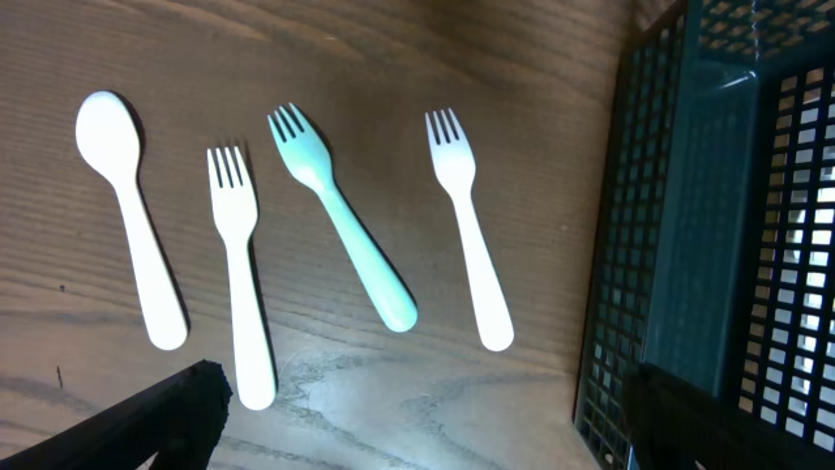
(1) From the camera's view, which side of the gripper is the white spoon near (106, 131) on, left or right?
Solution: left
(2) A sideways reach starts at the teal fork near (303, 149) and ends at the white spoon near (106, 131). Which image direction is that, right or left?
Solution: left
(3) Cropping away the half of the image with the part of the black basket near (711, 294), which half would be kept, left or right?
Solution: left
